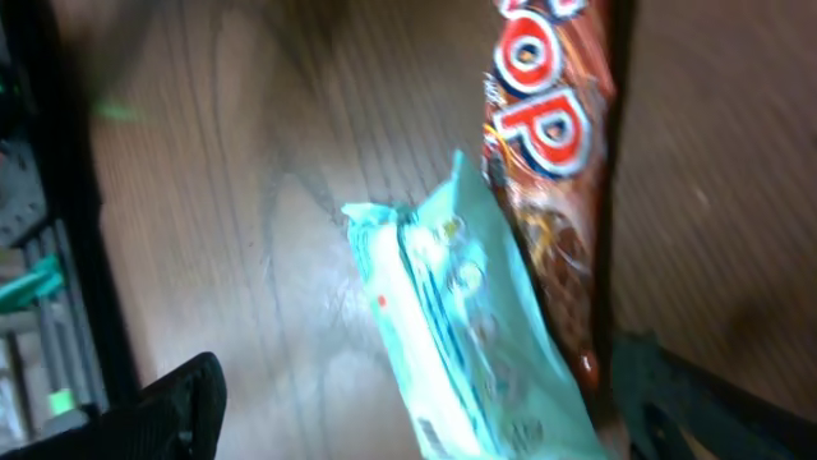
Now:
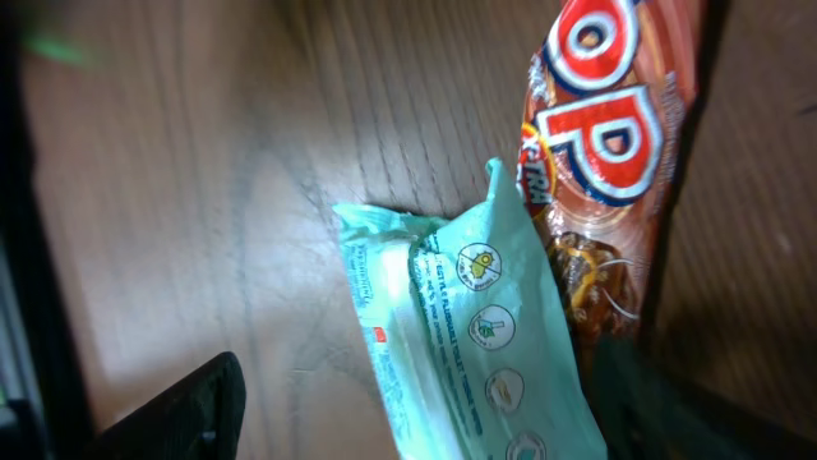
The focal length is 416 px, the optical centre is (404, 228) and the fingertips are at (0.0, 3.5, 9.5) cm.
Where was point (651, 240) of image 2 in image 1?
[593, 207]
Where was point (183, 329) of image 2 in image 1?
[224, 330]
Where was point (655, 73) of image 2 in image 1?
[579, 76]
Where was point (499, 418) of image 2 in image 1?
[477, 352]
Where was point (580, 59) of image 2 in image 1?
[521, 71]
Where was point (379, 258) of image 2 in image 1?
[377, 238]
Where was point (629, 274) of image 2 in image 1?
[578, 234]
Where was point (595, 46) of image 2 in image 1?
[532, 60]
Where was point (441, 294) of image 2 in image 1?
[425, 258]
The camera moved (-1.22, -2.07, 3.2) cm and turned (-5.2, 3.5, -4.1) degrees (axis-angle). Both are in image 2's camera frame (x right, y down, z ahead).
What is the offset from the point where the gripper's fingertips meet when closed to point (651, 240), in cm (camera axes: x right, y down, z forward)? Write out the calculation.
Same point in image 1: (593, 207)
Lens distortion: small
With the camera's turn undone = (593, 207) rotated by (5.2, -3.5, 4.1) degrees = (567, 182)
Disparity in x = 567 − 651 = -84 px
Pixels from centre = 567 − 404 = 163 px
Depth = (focal length × move right − pixels from centre × move ahead) / disparity = (416 × (-1.22) − 163 × 3.2) / (-84) = (-507.52 − 521.6) / (-84) = -1029.12 / (-84) = 12.3 cm
Right of the camera = (x − centre x) × depth / focal length = (651 − 404) × 12.3 / 416 = 7.3 cm
Down from the camera = (y − centre y) × depth / focal length = (240 − 228) × 12.3 / 416 = 0.4 cm
From the fingertips = (right, down, depth) − fingertips = (7.3, 0.4, 12.3) − (0.0, 3.5, 9.5) = (7.3, -3.1, 2.8) cm
Would the fingertips close on that exact spot? no
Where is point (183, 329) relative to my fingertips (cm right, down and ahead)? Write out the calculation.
Same point in image 1: (224, 330)
Lens distortion: small
With the camera's turn undone = (224, 330) rotated by (5.2, -3.5, 4.1) degrees = (191, 279)
Disparity in y = 279 − 329 = -50 px
Pixels from centre = 279 − 228 = 51 px
Depth = (focal length × move down − pixels from centre × move ahead) / disparity = (416 × (-2.07) − 51 × 3.2) / (-50) = (-861.12 − 163.2) / (-50) = -1024.32 / (-50) = 20.5 cm
Right of the camera ≈ -11.1 cm
Down from the camera ≈ 5.0 cm
From the fingertips = (right, down, depth) − fingertips = (-11.1, 5.0, 20.5) − (0.0, 3.5, 9.5) = (-11.1, 1.5, 11.0) cm
Would the fingertips close on that exact spot? no
